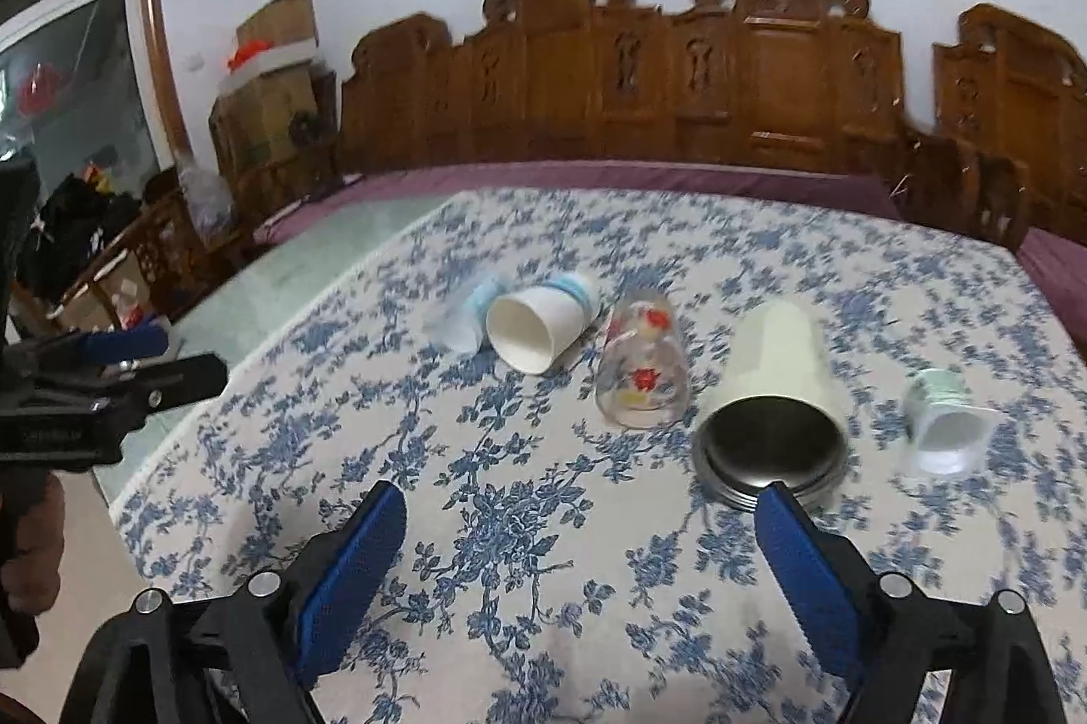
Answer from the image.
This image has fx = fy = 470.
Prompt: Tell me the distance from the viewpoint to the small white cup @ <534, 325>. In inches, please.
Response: 14.6 in.

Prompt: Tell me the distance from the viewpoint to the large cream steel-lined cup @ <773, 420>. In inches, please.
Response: 10.4 in.

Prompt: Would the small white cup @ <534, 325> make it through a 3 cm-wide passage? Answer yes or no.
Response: No.

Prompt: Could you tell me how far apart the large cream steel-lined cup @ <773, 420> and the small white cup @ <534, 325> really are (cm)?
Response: 19.7 cm.

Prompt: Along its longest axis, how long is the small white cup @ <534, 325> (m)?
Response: 0.100 m.

